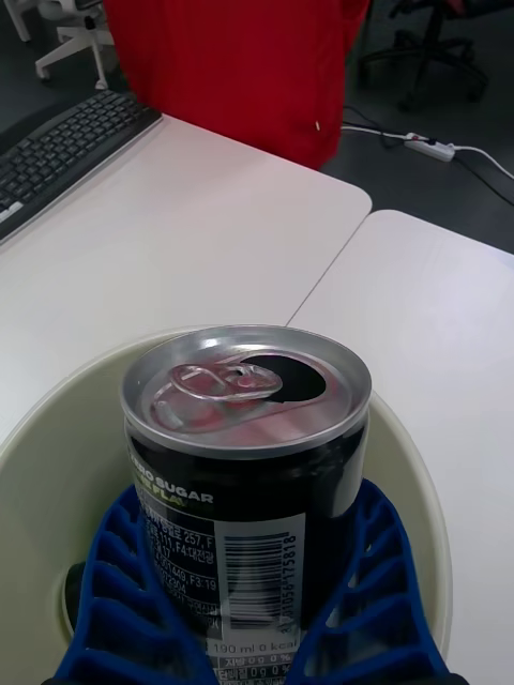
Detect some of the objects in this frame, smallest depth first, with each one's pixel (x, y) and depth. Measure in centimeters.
white plastic bin: [65, 462]; 24.6 cm
black keyboard: [42, 166]; 62.7 cm
red cloth: [268, 75]; 62.8 cm
white power strip: [435, 149]; 188.6 cm
black office chair: [458, 54]; 226.6 cm

